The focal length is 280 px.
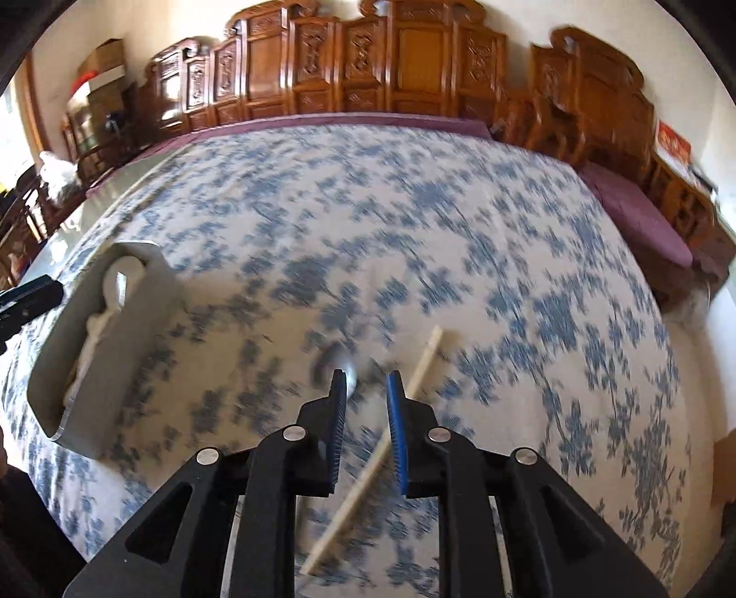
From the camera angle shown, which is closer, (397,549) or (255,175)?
(397,549)

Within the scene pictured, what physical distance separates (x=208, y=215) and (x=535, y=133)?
2.339 ft

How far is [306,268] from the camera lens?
256 millimetres

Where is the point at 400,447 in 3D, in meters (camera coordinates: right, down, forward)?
(0.010, 0.041, 0.077)

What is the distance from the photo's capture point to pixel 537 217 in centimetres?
31.3

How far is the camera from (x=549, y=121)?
447 millimetres

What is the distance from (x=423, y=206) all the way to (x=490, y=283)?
0.436 feet

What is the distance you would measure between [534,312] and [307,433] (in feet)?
0.730

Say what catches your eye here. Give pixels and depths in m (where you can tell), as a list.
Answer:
- metal spoon (343, 363)
- tray (106, 368)
- pale chopstick (425, 359): 0.197 m

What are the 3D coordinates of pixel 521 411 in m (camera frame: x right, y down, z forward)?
(0.109, 0.071, 0.169)

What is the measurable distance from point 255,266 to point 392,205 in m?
0.170

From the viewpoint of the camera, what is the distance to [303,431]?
0.256 feet

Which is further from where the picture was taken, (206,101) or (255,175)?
(206,101)

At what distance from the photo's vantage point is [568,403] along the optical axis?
0.168m

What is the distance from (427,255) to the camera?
0.263 m

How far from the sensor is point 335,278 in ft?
0.811

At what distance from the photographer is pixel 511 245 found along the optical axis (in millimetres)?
274

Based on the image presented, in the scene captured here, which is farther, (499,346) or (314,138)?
(314,138)
